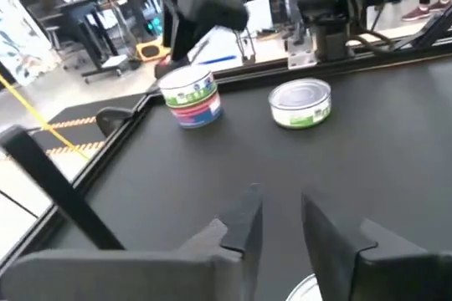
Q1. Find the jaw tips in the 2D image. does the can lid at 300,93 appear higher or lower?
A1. Higher

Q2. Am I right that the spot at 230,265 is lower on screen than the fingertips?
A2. Yes

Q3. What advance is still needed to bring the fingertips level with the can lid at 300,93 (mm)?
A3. ~292 mm

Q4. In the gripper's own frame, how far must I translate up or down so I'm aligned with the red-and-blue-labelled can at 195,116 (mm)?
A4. Down by 36 mm

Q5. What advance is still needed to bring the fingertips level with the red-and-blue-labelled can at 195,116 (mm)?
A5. ~322 mm

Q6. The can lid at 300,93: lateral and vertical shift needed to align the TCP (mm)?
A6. Right by 52 mm; up by 4 mm

